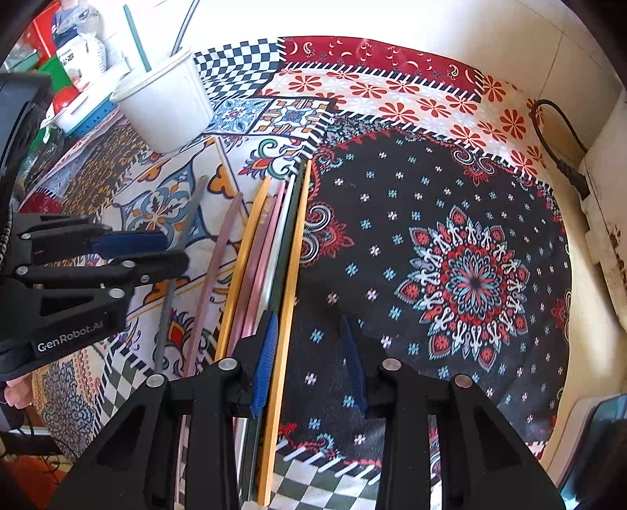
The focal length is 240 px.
The z-distance from the camera to pixel column 365, row 153 is 17.3 centimeters.
The range from the camera to pixel column 269, row 71 is 24.8 centimeters.
The range from the camera to pixel column 129, row 250 is 12.6 centimeters.
Measured in 3D, the distance from pixel column 461, row 292 to pixel column 365, row 153 is 12.3 centimeters.
The camera depth at pixel column 461, row 292 is 12.6 centimeters.
In camera coordinates, pixel column 348, row 241 has a depth of 14.6 centimeters.
As the crow flies, pixel column 129, row 250 to pixel column 206, row 347 is 8.0 centimeters.
